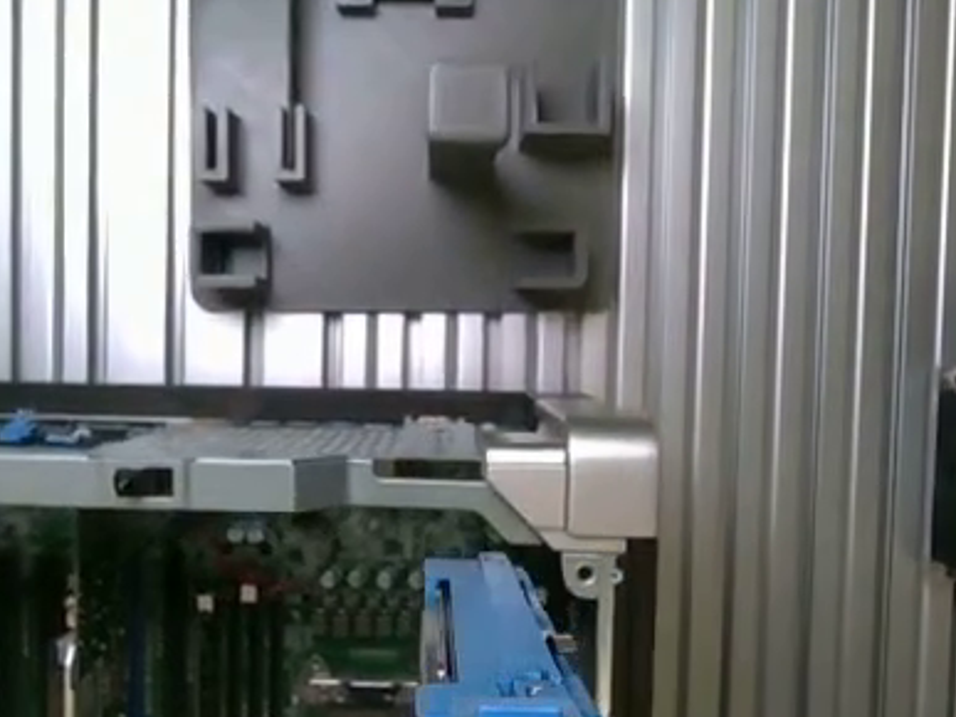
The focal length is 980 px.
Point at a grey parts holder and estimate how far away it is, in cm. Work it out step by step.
Position in the image: (406, 21)
Endpoints: (193, 81), (616, 81)
Span in the image = 616 − 193 = 423 px
Actual span ≈ 20.1 cm
Depth = focal length × actual span ÷ span in the image = 980 × 20.1 ÷ 423 = 46.6 cm
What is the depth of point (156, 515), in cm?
47.0
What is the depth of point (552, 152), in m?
0.467
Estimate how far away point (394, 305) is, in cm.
47.7
